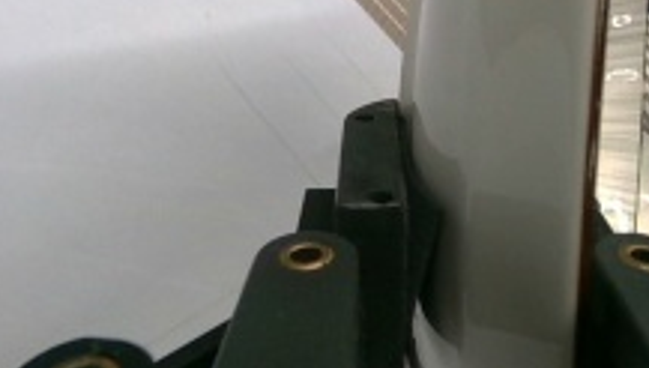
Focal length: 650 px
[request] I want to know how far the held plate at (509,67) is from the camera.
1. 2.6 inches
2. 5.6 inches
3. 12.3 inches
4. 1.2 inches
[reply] 1
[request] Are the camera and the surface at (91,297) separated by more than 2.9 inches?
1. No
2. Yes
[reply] 2
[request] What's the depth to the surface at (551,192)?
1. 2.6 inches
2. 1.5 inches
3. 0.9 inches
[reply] 1
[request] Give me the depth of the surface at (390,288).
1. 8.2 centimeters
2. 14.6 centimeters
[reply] 1
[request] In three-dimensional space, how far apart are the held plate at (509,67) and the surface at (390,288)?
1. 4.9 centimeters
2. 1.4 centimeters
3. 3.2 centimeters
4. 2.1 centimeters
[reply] 3
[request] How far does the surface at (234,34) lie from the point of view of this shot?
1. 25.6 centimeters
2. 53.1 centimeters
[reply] 1
